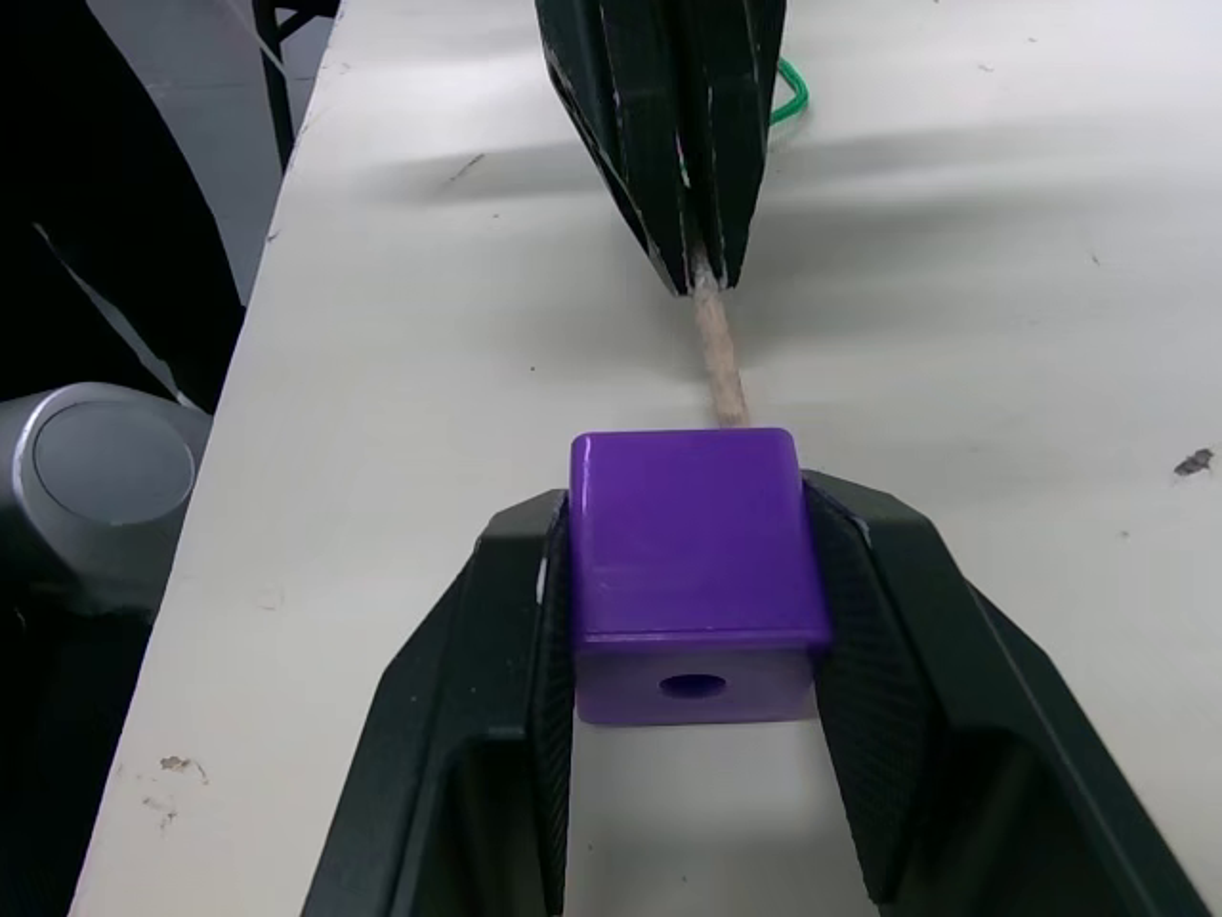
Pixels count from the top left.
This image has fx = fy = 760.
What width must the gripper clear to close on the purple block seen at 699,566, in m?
0.027 m
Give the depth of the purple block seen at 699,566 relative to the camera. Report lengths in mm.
Approximately 82 mm.
